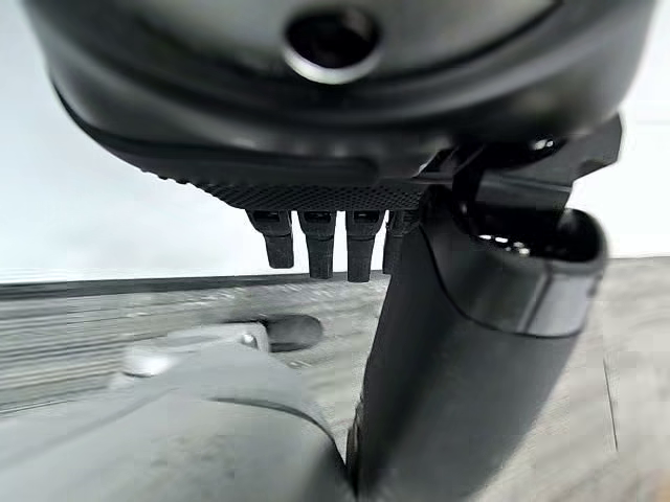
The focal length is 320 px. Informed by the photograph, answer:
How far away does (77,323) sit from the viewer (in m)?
0.515

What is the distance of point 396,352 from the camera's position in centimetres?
6.9

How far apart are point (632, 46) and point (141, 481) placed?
0.159 meters

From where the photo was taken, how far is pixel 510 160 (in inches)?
2.28

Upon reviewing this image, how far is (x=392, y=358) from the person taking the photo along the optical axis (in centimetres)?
7.0

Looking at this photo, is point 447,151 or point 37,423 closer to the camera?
point 447,151

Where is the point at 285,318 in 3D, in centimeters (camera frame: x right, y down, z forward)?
(-11.3, 9.6, 54.7)

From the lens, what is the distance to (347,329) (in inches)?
26.07

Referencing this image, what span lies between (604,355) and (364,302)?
0.982m

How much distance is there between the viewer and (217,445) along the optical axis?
0.371 feet

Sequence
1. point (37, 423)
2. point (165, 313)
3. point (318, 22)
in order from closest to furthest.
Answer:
point (318, 22) < point (37, 423) < point (165, 313)

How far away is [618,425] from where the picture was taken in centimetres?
109.2

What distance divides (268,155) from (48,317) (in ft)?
2.142

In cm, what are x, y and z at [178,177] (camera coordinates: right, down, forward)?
(-3.8, -1.9, 7.1)

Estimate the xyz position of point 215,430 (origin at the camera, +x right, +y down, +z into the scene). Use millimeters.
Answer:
(-51, 64, 121)

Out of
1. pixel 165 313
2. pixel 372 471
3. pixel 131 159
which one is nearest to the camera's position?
pixel 131 159

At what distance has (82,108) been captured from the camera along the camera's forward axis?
0.177 feet

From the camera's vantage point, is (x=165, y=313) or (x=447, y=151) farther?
(x=165, y=313)

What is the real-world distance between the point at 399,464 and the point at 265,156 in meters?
0.071

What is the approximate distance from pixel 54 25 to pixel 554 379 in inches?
3.84

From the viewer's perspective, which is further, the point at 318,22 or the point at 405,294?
the point at 405,294

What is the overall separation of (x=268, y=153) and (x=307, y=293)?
0.583 m

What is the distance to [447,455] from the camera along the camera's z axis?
66 millimetres
